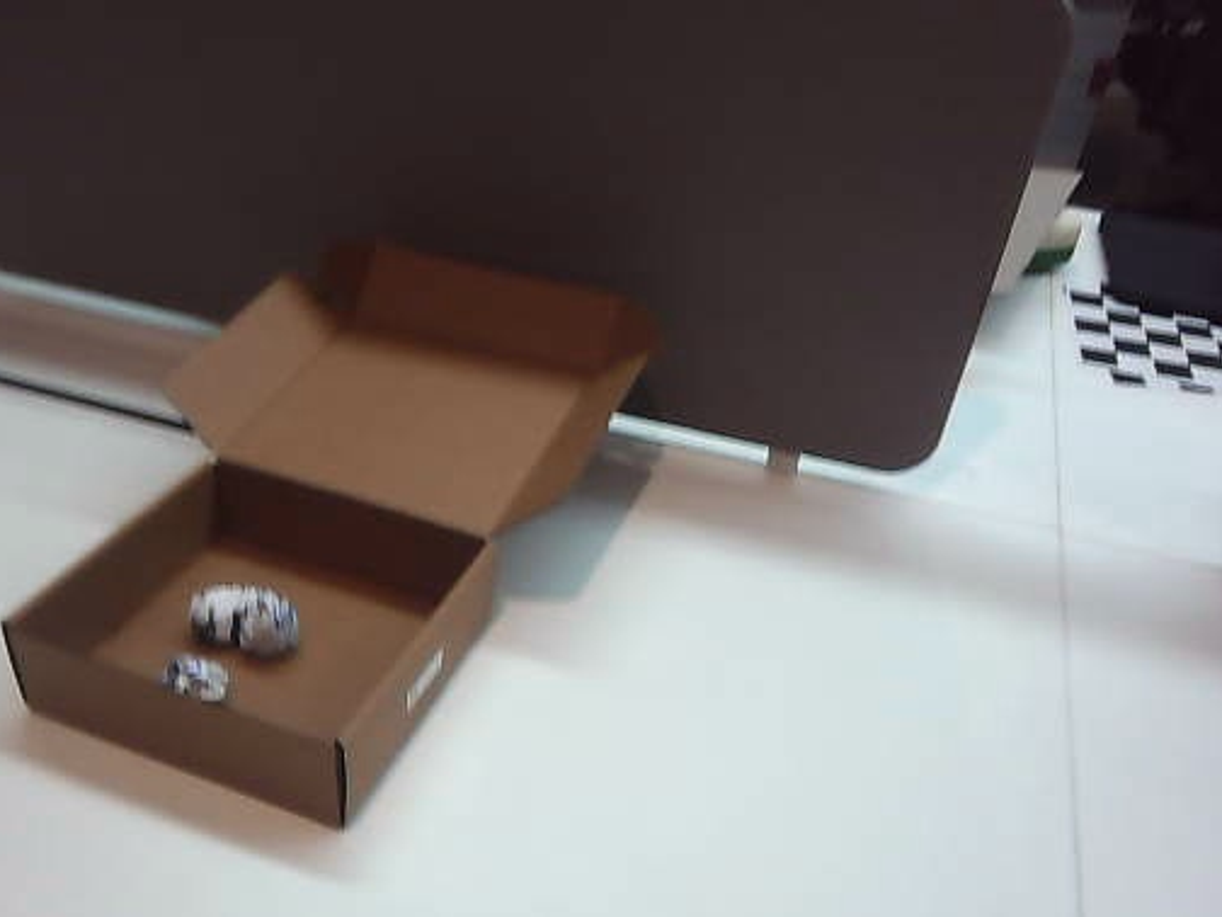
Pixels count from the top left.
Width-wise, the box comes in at 10.2 inches.
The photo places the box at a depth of 22.9 inches.
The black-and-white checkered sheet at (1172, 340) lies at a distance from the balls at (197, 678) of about 38.6 inches.
